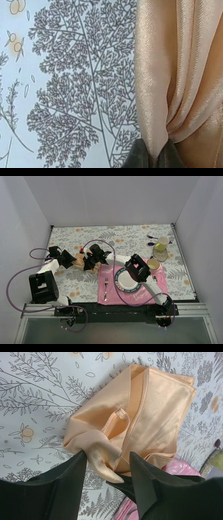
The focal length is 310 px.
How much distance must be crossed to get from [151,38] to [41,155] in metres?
0.118

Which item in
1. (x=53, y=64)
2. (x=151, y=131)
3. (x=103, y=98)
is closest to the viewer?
(x=151, y=131)

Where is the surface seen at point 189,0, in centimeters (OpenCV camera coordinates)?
(3.2, -3.4, 12.4)

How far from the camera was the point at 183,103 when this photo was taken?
0.416 feet

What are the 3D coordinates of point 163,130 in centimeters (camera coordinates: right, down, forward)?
(2.1, 1.9, 12.3)

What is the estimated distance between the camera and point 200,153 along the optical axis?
0.133 meters

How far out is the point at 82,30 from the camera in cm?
20.0

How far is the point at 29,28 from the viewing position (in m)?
0.225

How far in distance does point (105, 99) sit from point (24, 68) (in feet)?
0.232

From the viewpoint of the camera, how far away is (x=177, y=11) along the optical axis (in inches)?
4.98

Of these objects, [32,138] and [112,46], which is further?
[32,138]

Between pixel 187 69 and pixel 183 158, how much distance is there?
42 millimetres

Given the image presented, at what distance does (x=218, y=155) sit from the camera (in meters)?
0.128

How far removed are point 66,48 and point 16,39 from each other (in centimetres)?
4.7

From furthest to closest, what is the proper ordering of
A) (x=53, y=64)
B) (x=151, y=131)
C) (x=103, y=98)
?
1. (x=53, y=64)
2. (x=103, y=98)
3. (x=151, y=131)

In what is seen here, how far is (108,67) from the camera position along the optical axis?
0.607 ft

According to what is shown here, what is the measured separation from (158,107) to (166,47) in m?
0.025

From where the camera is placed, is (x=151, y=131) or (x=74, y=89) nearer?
(x=151, y=131)

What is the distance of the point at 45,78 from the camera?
21.0 cm

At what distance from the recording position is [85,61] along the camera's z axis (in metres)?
0.195

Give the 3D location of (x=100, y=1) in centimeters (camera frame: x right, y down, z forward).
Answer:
(-0.6, -5.1, 19.5)

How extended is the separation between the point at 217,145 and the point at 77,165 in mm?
91

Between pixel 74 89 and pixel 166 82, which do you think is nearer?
pixel 166 82
